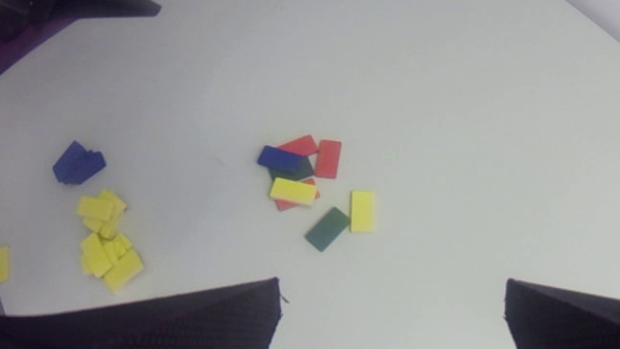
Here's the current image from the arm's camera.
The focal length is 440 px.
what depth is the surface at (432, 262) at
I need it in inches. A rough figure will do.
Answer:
15 in
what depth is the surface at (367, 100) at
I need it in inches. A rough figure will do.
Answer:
19 in
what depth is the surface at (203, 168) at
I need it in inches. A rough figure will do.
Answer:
18 in
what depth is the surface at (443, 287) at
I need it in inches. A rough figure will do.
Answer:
15 in
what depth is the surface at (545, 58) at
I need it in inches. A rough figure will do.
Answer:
20 in
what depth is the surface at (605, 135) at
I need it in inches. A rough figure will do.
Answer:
17 in
